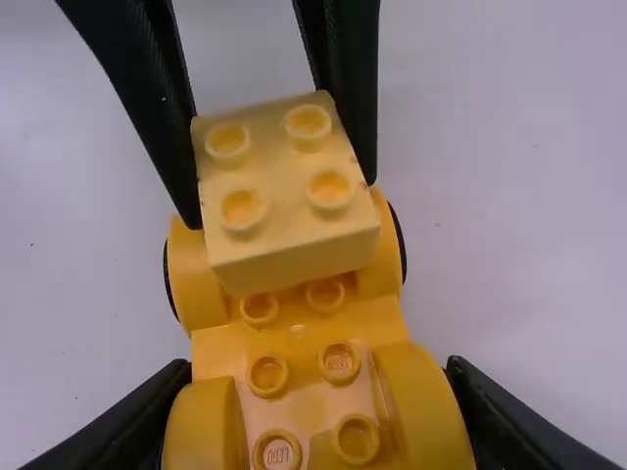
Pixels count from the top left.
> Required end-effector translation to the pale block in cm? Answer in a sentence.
From the current fingertip position, the pale block is reached by moving 0.7 centimetres left, 4.9 centimetres up and 0.2 centimetres forward.
